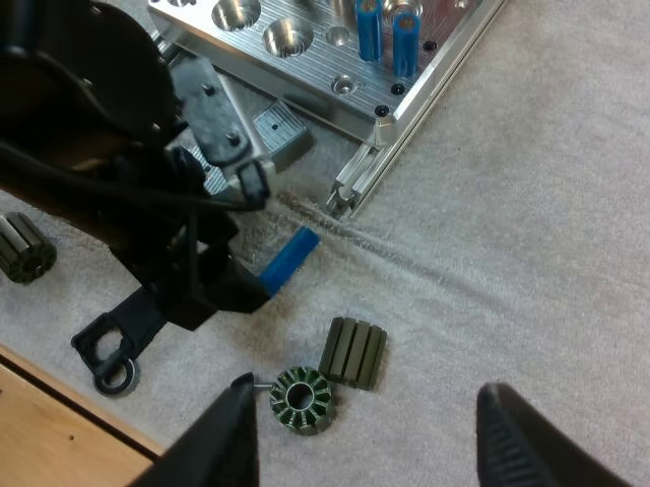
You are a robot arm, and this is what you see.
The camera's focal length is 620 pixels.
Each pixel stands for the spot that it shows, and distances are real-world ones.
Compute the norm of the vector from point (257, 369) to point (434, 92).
roughly 26.0cm
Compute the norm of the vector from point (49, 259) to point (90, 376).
roughly 10.2cm
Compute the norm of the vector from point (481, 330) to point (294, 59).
roughly 25.2cm
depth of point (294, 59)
roughly 48.5cm
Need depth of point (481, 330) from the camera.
roughly 44.5cm
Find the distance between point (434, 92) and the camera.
roughly 50.2cm
